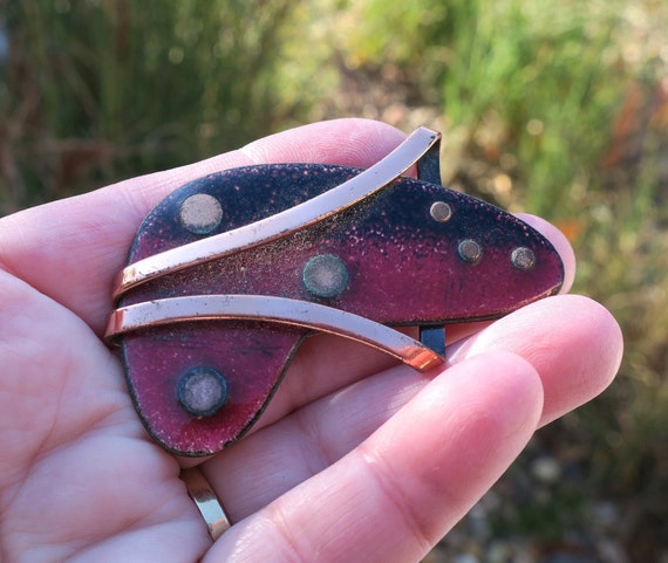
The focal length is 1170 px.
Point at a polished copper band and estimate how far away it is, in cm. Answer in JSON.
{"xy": [274, 316], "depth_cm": 18.9}
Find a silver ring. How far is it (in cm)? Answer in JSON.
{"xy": [205, 502], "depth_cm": 18.2}
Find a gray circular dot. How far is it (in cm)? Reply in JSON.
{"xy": [202, 391], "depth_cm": 18.4}
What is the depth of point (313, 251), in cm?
19.5
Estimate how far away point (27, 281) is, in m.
0.19
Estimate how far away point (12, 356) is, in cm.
17.8
